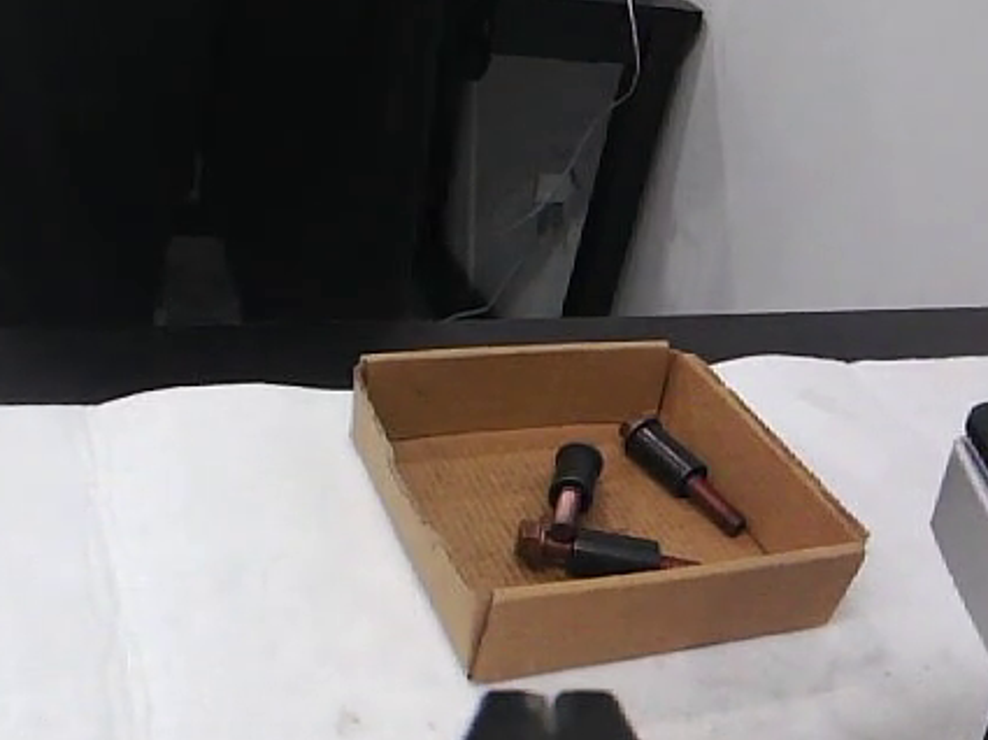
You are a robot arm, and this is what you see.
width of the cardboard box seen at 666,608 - 17 cm
